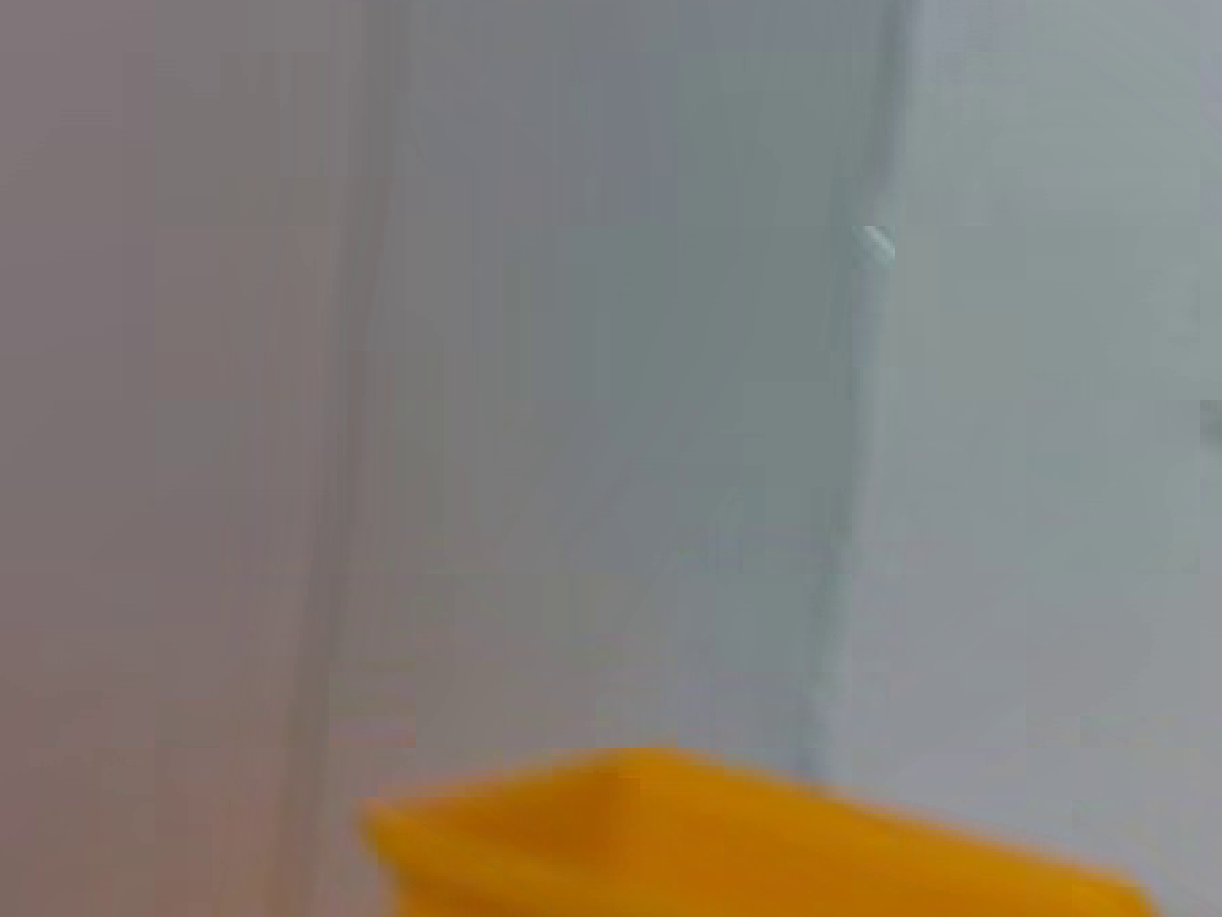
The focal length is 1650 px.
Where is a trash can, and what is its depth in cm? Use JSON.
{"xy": [826, 912], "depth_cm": 53.5}
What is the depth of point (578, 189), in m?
0.649
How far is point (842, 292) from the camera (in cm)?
87.9
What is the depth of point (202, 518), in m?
0.496
